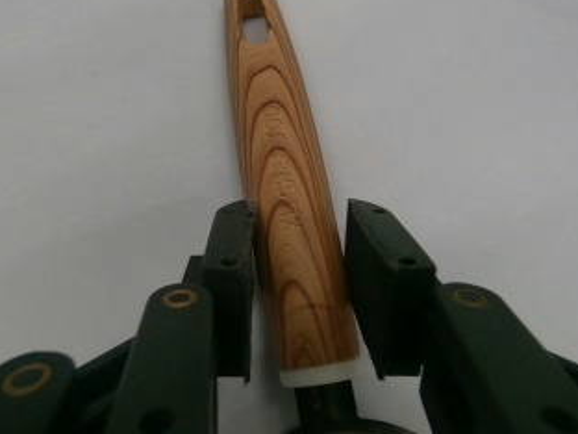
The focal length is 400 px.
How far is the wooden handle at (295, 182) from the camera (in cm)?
9.6
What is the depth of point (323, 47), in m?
0.137
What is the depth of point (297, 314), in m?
0.087
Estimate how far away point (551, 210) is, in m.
0.125
